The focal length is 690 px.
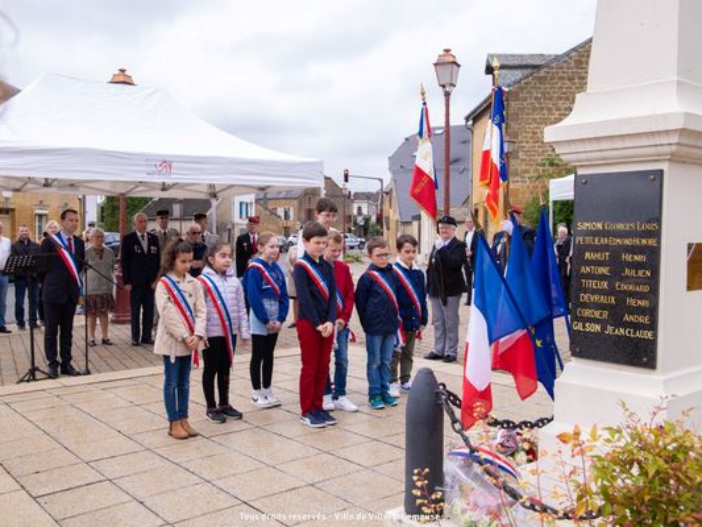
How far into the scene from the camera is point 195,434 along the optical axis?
6045 mm

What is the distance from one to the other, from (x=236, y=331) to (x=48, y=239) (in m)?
3.76

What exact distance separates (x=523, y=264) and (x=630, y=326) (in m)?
1.04

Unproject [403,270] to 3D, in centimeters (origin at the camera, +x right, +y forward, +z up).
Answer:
(59, 767, -8)

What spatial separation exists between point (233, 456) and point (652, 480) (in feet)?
12.4

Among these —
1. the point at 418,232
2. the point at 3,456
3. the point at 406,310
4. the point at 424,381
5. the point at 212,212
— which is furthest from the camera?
the point at 418,232

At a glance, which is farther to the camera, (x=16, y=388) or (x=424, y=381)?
(x=16, y=388)

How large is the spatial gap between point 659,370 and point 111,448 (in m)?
4.27

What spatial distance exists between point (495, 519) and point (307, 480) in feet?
6.27

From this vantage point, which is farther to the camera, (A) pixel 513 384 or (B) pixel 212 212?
(B) pixel 212 212

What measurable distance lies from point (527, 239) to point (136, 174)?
23.1 ft

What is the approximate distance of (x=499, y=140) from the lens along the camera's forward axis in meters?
6.83

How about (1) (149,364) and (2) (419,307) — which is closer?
(2) (419,307)

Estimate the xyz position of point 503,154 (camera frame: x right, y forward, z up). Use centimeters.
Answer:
(156, 706, 111)

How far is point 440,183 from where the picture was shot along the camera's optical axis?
48.2 meters

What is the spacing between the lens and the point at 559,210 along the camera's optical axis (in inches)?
982

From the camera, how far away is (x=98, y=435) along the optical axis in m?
6.08

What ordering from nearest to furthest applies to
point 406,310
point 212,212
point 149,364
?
1. point 406,310
2. point 149,364
3. point 212,212

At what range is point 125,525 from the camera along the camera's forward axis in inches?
165

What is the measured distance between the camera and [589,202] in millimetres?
3892

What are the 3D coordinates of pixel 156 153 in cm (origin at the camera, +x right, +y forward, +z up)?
(-274, 965, 155)

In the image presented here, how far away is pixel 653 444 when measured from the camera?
8.18 ft

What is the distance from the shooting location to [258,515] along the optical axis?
433 cm
